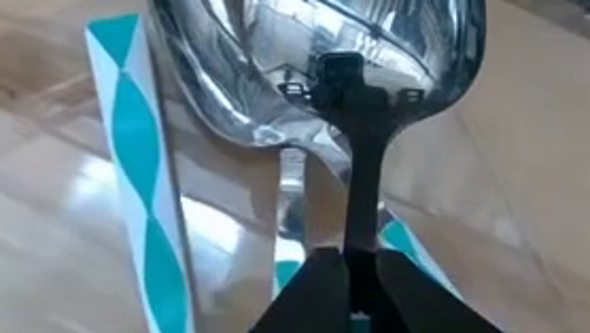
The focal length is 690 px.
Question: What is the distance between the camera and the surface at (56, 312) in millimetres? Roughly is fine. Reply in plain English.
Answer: Roughly 152 mm from the viewpoint.

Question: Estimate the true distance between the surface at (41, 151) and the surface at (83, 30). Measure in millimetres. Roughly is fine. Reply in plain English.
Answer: 32 mm or so.

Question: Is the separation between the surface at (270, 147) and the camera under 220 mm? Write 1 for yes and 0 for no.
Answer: 1

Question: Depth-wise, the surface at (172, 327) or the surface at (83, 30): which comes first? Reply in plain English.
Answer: Should be the surface at (172, 327).

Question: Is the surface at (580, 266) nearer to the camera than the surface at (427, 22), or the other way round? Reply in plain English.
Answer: The surface at (427, 22) is in front.

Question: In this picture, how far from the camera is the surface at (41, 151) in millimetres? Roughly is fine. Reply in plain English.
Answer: It's about 161 mm away.

